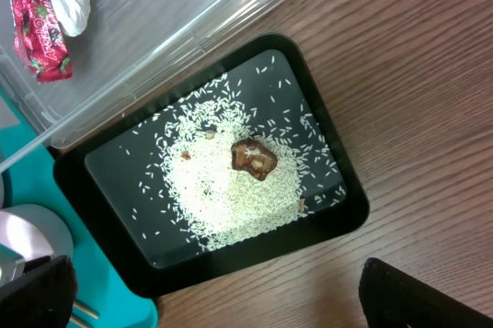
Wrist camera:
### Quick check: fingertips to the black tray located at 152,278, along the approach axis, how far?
19.8 cm

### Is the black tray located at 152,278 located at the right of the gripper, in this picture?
no

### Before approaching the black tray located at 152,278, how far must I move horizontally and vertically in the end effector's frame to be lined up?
left 7.9 cm; down 20.5 cm

